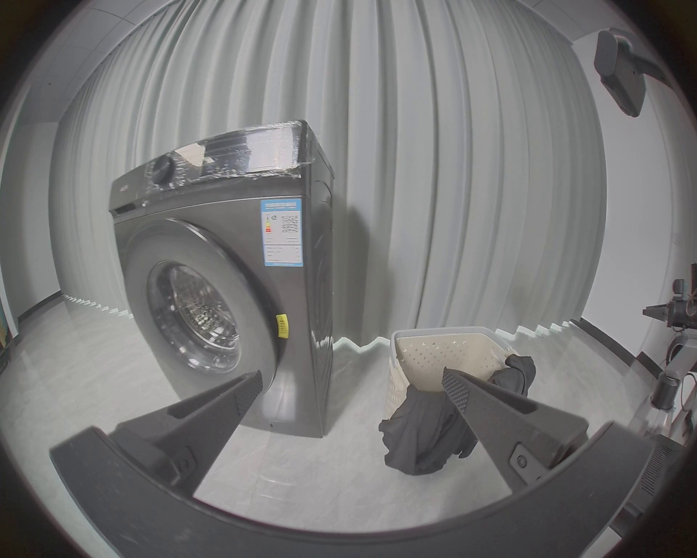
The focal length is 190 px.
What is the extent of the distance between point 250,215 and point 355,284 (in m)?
0.661

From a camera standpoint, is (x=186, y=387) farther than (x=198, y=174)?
Yes

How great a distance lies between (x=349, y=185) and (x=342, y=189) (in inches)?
1.65

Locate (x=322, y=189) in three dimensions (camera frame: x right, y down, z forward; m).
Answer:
(-0.058, -0.205, 0.406)

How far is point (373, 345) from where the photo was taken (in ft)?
3.348

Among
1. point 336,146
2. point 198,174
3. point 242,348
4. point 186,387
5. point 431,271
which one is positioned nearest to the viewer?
point 198,174

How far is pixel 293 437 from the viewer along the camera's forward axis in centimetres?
50.8

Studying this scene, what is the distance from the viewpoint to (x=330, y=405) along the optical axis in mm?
649

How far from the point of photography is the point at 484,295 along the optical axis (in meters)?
0.956

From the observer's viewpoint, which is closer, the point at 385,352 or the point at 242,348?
the point at 242,348

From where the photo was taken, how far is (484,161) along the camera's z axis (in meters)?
0.703

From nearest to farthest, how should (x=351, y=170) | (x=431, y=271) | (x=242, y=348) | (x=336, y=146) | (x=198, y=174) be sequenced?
(x=198, y=174) < (x=242, y=348) < (x=336, y=146) < (x=351, y=170) < (x=431, y=271)

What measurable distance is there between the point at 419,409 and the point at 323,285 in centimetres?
36.1

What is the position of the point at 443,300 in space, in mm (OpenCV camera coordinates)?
(485, 113, 894)

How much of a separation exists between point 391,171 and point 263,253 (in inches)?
28.26

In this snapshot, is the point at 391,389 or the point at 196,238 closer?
the point at 196,238

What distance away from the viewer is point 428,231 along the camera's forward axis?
77.6cm

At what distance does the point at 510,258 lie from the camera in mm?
827

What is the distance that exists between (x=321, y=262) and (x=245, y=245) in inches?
7.18

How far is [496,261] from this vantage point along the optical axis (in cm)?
88.2

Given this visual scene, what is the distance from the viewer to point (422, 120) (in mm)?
634

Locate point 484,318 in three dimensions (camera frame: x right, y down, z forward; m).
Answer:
(0.825, 0.243, 0.978)

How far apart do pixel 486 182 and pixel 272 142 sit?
96.7 cm
